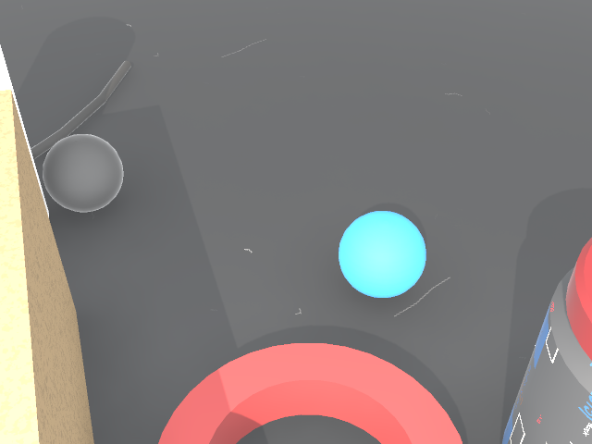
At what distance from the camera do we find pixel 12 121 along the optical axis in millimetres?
255

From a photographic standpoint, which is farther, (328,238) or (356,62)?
(356,62)

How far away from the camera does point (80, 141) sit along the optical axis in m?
0.378

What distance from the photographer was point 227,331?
34.3 centimetres

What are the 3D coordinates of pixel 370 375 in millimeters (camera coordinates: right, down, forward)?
(29, 59, 297)

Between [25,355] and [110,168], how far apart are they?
0.206 m

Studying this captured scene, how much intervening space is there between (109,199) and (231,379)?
137mm

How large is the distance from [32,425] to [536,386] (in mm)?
158

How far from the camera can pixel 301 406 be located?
308mm

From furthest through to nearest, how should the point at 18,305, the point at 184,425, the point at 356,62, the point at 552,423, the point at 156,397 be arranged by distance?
the point at 356,62
the point at 156,397
the point at 184,425
the point at 552,423
the point at 18,305

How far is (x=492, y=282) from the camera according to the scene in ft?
1.200

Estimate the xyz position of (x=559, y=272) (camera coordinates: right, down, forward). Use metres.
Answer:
(0.127, 0.024, 0.371)

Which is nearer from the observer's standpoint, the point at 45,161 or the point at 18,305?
the point at 18,305

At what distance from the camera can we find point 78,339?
0.331 metres

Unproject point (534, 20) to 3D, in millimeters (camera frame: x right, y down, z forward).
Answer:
(171, -145, 551)

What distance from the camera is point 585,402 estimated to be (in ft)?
0.729

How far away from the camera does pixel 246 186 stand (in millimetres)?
416

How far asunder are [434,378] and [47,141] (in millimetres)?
253

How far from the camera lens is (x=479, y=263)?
37.5 cm

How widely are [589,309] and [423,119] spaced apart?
26.0 centimetres

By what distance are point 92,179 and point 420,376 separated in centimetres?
18.2

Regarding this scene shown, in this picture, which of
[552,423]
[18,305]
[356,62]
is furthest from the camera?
[356,62]
